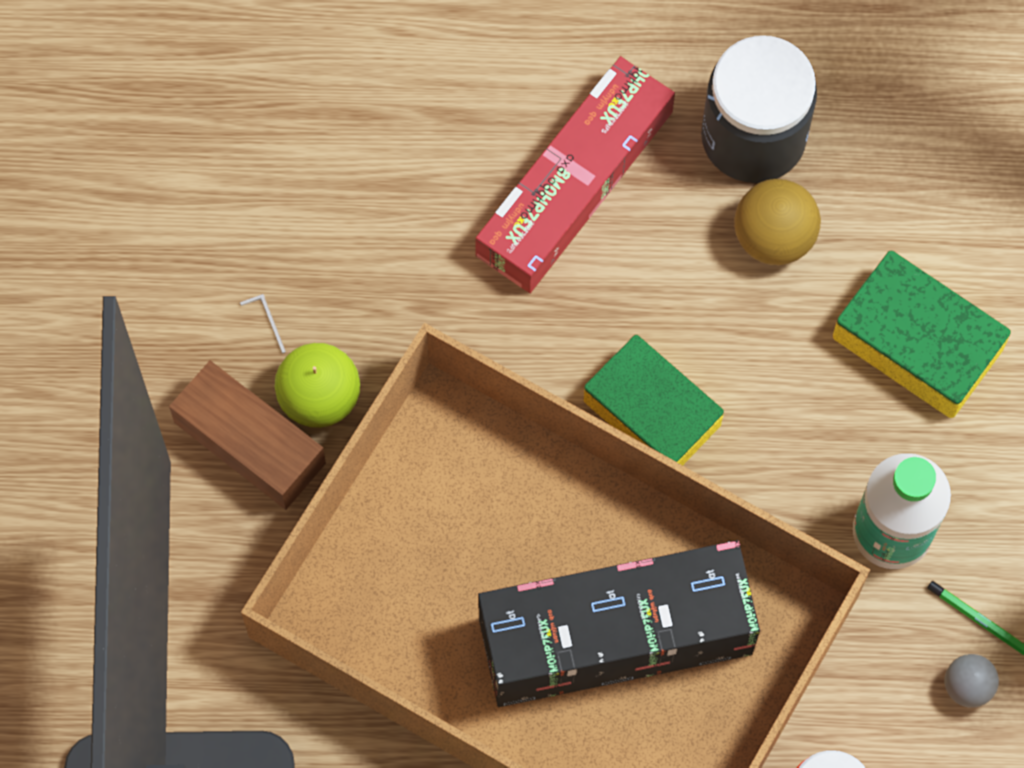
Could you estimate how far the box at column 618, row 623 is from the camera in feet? 7.5 ft.
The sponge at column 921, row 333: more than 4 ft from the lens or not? Yes.
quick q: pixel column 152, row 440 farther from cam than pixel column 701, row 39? No.
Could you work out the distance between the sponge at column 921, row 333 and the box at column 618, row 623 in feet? 1.1 ft.
